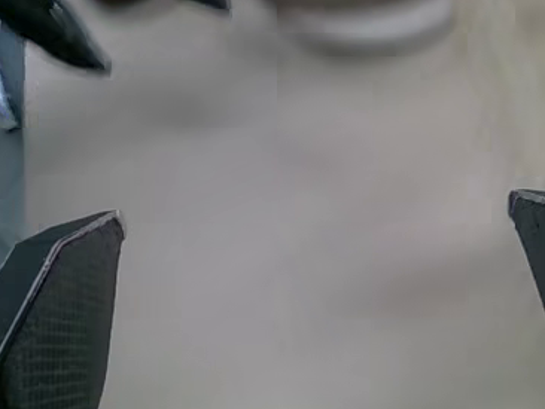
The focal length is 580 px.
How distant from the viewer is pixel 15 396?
6.3 cm

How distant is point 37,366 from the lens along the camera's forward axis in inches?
2.65

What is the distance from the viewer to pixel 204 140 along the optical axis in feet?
1.064

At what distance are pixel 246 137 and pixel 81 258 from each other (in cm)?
24.0

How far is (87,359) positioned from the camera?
0.082m

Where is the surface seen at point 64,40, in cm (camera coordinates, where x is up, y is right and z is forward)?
(8.4, -10.7, 29.6)

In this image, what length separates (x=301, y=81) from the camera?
0.334 metres

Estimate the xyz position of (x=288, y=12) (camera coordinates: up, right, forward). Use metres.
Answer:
(0.123, 0.010, 0.369)

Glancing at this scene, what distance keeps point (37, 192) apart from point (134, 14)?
149 mm

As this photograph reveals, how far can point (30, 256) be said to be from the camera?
3.02 inches

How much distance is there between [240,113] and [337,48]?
7.1cm

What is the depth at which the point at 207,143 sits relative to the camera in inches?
12.73

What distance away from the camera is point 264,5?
0.377 m

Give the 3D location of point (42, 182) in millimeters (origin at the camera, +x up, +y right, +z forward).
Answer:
(13, -133, 335)

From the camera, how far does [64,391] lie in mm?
73
